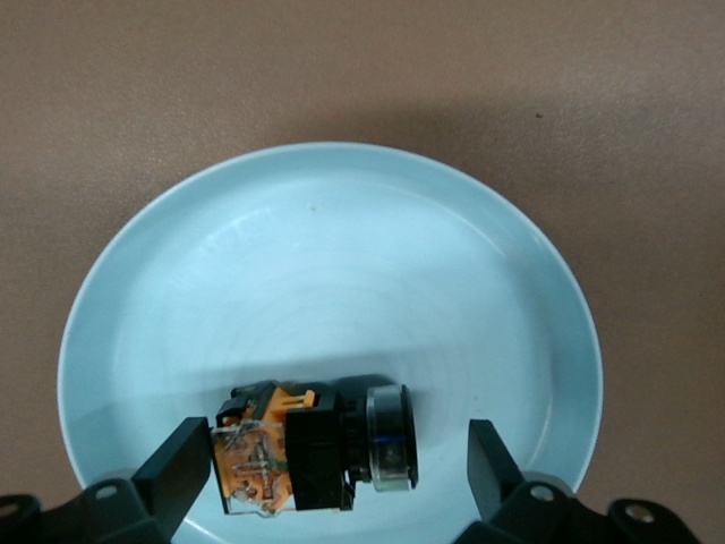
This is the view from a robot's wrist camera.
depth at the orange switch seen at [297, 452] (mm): 140
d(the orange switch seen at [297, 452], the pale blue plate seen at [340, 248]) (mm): 68
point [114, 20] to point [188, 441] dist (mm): 133
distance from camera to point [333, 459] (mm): 140
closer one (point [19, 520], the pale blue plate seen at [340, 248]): point [19, 520]
